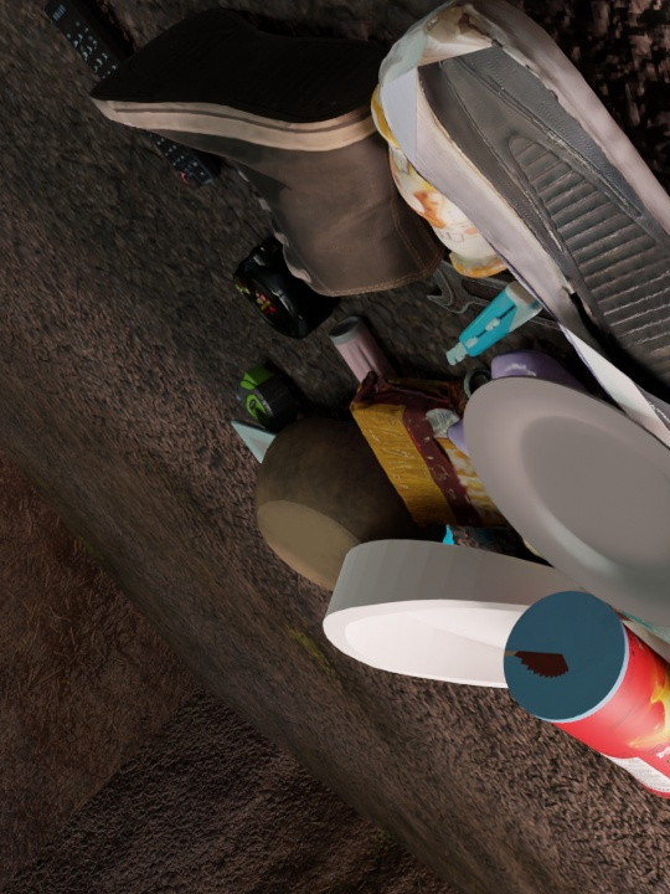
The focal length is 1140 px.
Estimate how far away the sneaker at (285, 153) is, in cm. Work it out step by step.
Opposite edges: (166, 29), (442, 261)
Actual size across the line of sight ≈ 20.1 cm
Size in the image = √((442 − 166)² + (261 − 29)²) = 361 px
Distance from the camera = focal length × actual size ÷ size in the image = 1140 × 20.1 ÷ 361 = 63.5 cm
